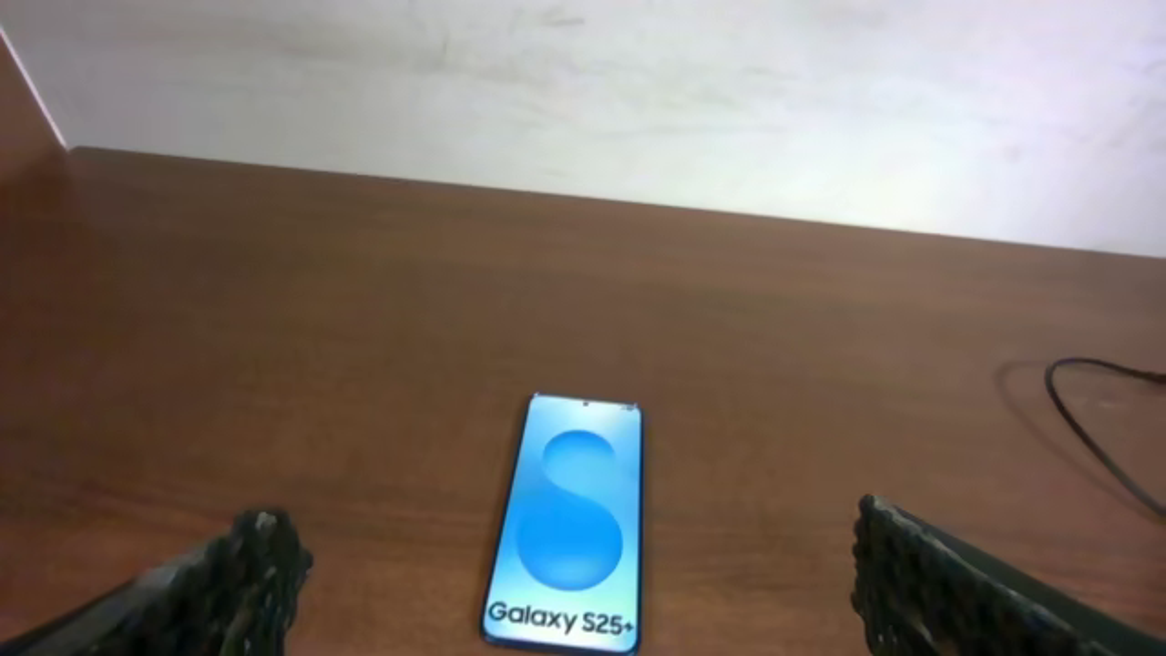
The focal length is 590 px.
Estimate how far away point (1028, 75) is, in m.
0.529
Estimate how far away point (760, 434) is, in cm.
39.0
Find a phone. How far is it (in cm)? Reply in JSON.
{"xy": [560, 607], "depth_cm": 28.1}
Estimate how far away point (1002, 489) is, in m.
0.370
